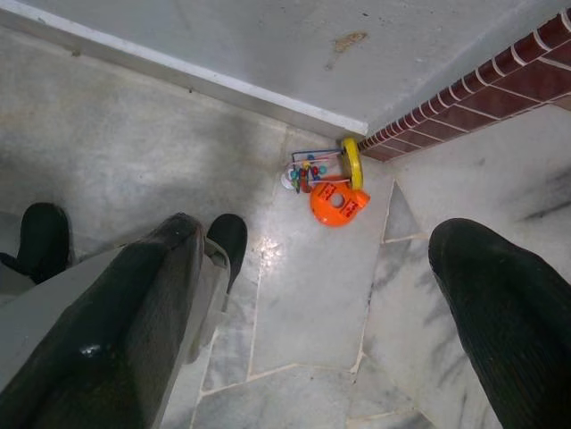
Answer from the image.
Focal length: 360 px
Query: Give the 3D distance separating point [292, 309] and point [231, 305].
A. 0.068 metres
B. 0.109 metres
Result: B
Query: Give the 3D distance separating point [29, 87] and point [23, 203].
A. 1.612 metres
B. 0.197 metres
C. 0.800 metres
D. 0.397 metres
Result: B
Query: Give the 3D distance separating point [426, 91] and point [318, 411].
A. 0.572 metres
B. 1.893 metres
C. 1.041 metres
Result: A
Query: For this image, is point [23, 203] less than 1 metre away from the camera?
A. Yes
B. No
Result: A
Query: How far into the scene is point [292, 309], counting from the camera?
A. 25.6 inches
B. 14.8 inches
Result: A
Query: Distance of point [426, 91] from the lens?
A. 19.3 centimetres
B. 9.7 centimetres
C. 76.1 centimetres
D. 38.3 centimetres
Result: D
